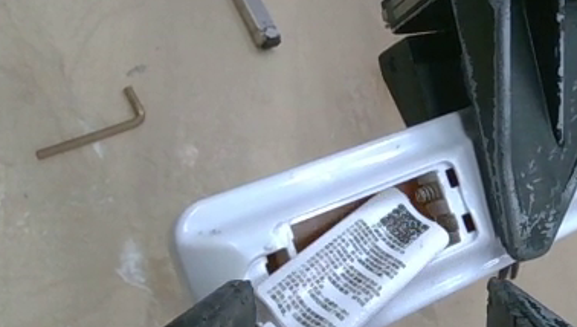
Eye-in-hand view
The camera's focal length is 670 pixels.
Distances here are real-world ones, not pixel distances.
Euclidean the spot at pixel <400, 185>–the spot at pixel <383, 307> - 3.4 centimetres
Euclidean the spot at pixel <464, 265>–the spot at pixel <518, 161> - 3.3 centimetres
Euclidean the spot at pixel <151, 275>–the spot at pixel <530, 5> - 23.6 centimetres
the spot at pixel <464, 265> observed depth - 18.1 centimetres
sensor-to-spot at pixel <383, 307> distance - 17.3 centimetres
nearer to lens (the spot at pixel <151, 275> / the spot at pixel <518, 161>) - the spot at pixel <518, 161>
camera-to-spot at pixel <530, 5> distance - 18.4 centimetres
